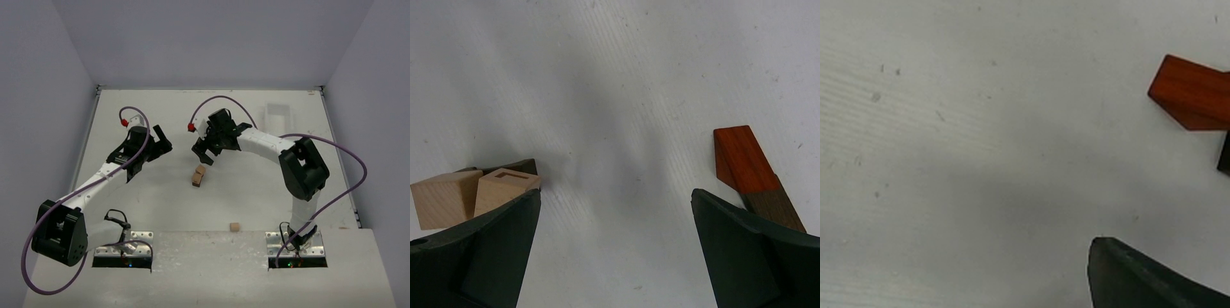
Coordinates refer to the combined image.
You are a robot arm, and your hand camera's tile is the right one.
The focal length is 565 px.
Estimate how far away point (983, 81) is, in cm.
28.7
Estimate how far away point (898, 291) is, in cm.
27.4
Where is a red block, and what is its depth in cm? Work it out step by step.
Pixel: (1214, 95)
Edges: (1198, 129), (1215, 71)
Size in the image = √((1215 - 1198)² + (129 - 71)²) = 60 px
Physical size ≈ 3.5 cm
Depth = focal length · physical size / size in the image = 565 · 3.5 / 60 = 33.0 cm
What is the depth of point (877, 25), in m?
0.26
